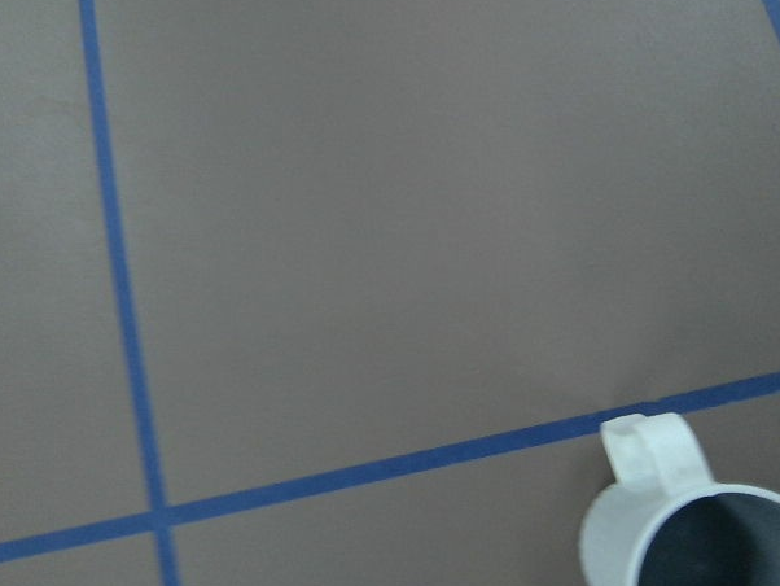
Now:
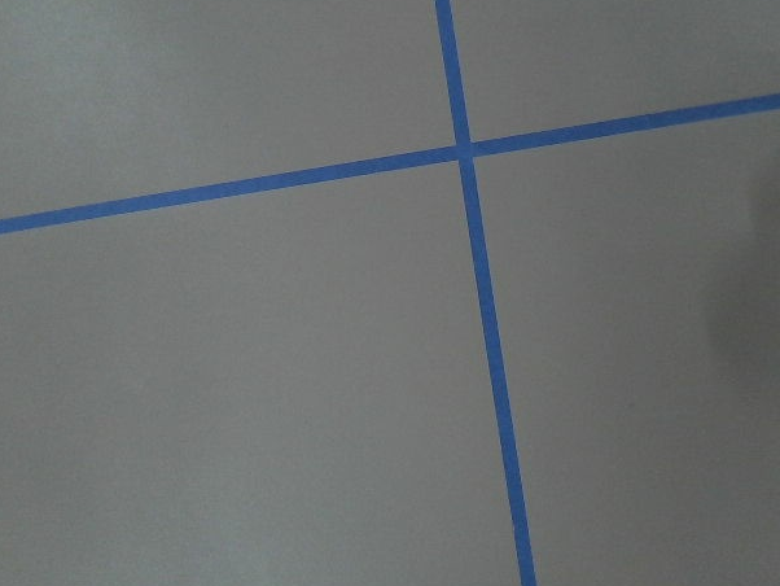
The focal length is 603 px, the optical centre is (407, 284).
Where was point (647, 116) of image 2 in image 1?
[379, 462]
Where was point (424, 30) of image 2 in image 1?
[114, 367]
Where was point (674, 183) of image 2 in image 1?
[419, 551]
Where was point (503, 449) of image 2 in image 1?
out of view
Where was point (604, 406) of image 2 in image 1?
out of view
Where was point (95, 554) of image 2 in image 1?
out of view
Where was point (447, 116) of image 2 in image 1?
[139, 473]
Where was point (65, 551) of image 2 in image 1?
out of view
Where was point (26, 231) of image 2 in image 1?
out of view
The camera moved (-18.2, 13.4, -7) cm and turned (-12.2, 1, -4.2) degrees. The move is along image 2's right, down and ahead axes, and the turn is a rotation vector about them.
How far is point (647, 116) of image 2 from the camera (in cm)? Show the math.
Match in image 1: (379, 462)
Lens distortion: small
With the camera's turn undone = (379, 462) rotated by (12.2, -1, 4.2) degrees = (362, 326)
Disparity in x = 362 - 647 = -285 px
Pixels from centre = 362 - 407 = -45 px
Depth = (focal length · move right - pixels from centre · move ahead) / disparity = (603 · (-18.2) - (-45) · (-7)) / (-285) = (-10974.6 - 315) / (-285) = -11289.6 / (-285) = 39.6 cm
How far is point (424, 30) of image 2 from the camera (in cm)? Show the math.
Match in image 1: (114, 367)
Lens distortion: small
With the camera's turn undone = (114, 367) rotated by (12.2, -1, 4.2) degrees = (101, 216)
Disparity in x = 101 - 424 = -323 px
Pixels from centre = 101 - 407 = -306 px
Depth = (focal length · move right - pixels from centre · move ahead) / disparity = (603 · (-18.2) - (-306) · (-7)) / (-323) = (-10974.6 - 2142) / (-323) = -13116.6 / (-323) = 40.6 cm
